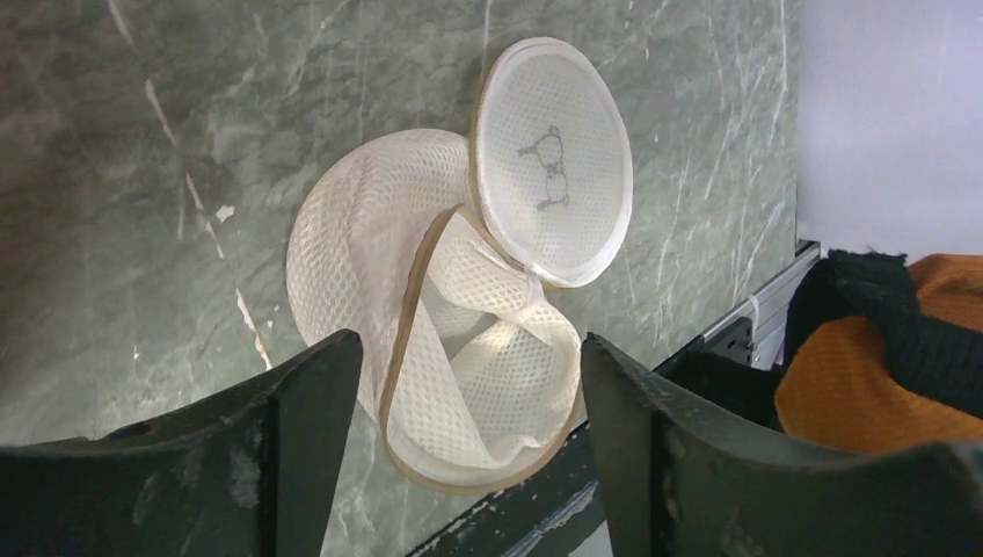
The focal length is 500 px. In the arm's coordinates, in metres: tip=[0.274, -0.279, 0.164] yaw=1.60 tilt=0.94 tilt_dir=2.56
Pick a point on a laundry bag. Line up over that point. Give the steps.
Laundry bag: at (403, 275)
Going straight down, the gripper lands at: (398, 312)
Gap right in the picture ≈ 0.003 m
Gap up in the picture ≈ 0.013 m
Picture right, in the arm's axes = (cos(yaw), sin(yaw)) = (cos(1.60), sin(1.60)) = (-0.029, 1.000)
Picture up, in the arm's axes = (-sin(yaw), cos(yaw)) = (-1.000, -0.029)
Move = gap right × picture right + gap up × picture up = 0.003 × (-0.029, 1.000) + 0.013 × (-1.000, -0.029) = (-0.013, 0.003) m
New position = tip + move = (0.274, -0.279) + (-0.013, 0.003) = (0.261, -0.276) m
Length of the move = √((-0.013)² + 0.003²) = 0.013 m
Lined up before the move (within 0.02 m)? 0.013 < 0.02, so yes
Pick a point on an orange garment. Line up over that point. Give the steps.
Orange garment: at (844, 406)
Going straight down, the gripper lands at: (398, 312)
Gap right in the picture ≈ 0.064 m
Gap up in the picture ≈ -0.010 m
Picture right, in the arm's axes = (cos(yaw), sin(yaw)) = (cos(1.60), sin(1.60)) = (-0.029, 1.000)
Picture up, in the arm's axes = (-sin(yaw), cos(yaw)) = (-1.000, -0.029)
Move = gap right × picture right + gap up × picture up = 0.064 × (-0.029, 1.000) + (-0.010) × (-1.000, -0.029) = (0.008, 0.064) m
New position = tip + move = (0.274, -0.279) + (0.008, 0.064) = (0.282, -0.215) m
Length of the move = √(0.008² + 0.064²) = 0.064 m
Lined up before the move (within 0.02 m)? 0.064 ≥ 0.02, so no
